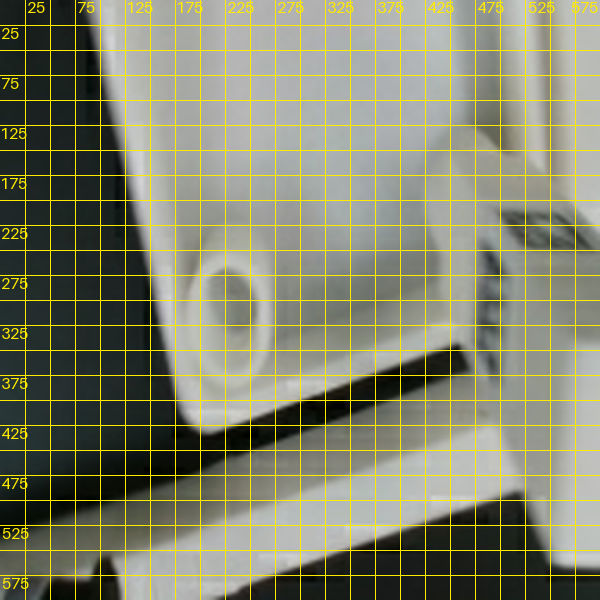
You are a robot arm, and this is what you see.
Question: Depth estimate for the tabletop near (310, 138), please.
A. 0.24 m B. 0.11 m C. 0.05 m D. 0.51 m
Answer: A

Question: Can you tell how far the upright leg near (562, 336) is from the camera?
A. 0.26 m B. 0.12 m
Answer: B

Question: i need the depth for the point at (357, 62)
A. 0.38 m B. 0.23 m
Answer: B

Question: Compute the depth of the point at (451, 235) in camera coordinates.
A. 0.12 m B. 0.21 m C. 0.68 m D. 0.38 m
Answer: B

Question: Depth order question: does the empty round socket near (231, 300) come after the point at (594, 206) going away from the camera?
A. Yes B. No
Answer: A

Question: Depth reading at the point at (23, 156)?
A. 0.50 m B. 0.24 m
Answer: B

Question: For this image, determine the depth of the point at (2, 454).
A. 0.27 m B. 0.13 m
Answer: A

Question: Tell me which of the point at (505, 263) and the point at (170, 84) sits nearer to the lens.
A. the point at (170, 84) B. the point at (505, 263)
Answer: B

